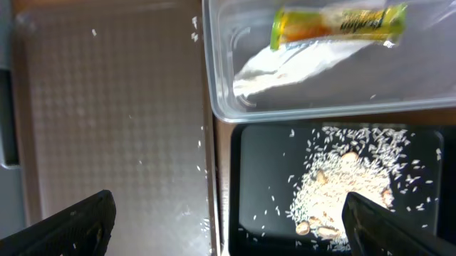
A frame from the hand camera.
- end effector to the paper strip seen at 285,67 axial: 21.5 cm
- end effector to the wrapper seen at 335,25 axial: 20.5 cm
- end effector to the black tray seen at 263,178 axial: 18.5 cm
- TCP lateral offset to the wrapper seen at 335,25: Right: 11.9 cm
- L/R of the black tray seen at 263,178 w.r.t. gripper: Right
